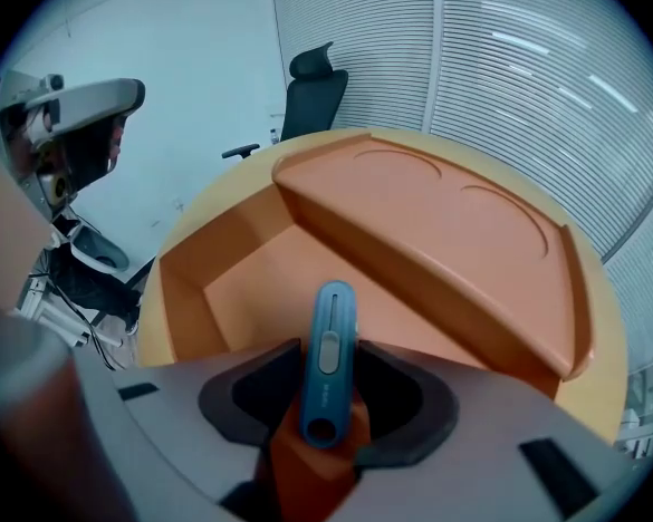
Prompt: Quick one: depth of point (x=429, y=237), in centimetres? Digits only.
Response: 8.5

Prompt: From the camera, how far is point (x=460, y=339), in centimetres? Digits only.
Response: 8.8

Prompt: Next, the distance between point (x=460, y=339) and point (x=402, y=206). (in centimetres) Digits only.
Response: 9.9

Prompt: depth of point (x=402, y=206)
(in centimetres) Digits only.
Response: 10.2

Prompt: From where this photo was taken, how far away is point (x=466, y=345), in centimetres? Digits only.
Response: 8.5

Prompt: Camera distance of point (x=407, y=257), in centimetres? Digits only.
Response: 8.4

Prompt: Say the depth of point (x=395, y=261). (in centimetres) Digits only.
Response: 9.5

